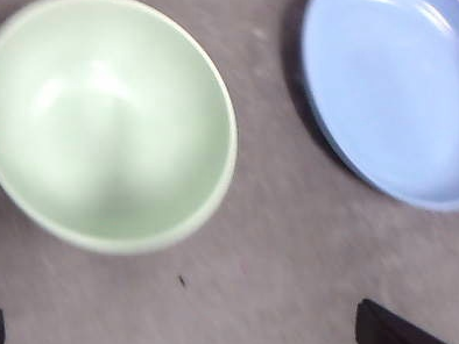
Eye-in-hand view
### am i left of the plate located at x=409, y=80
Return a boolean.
True

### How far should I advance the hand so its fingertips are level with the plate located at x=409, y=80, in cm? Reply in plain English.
The approach-axis offset between the TCP and the plate located at x=409, y=80 is 32.9 centimetres.

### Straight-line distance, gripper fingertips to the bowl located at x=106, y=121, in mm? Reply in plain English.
The bowl located at x=106, y=121 sits 213 millimetres from the gripper's fingertips.

